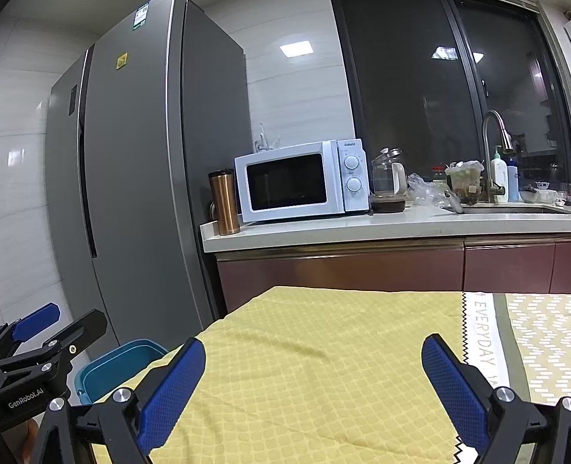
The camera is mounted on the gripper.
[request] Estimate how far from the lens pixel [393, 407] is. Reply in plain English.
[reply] Roughly 184 mm.
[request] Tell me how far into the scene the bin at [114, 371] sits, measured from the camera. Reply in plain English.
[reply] That's 417 mm.
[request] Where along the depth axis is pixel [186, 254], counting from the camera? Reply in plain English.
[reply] That's 742 mm.
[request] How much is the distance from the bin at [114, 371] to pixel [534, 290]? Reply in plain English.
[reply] Estimated: 1119 mm.
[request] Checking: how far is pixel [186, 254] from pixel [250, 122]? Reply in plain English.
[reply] About 812 mm, straight-line.
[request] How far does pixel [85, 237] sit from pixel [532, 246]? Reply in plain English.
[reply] It comes to 1556 mm.
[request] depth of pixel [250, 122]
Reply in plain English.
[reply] Close to 1265 mm.
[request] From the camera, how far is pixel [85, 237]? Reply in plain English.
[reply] 868 mm from the camera.
